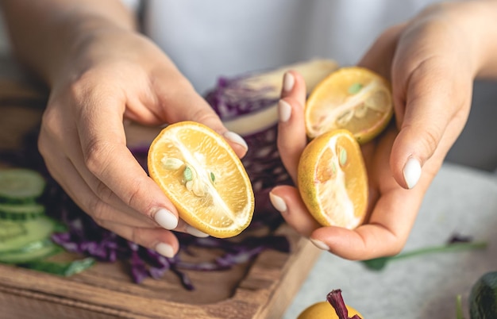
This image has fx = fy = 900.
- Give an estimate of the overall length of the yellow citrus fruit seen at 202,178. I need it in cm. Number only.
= 6.0
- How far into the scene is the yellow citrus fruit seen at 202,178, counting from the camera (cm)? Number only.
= 42.1
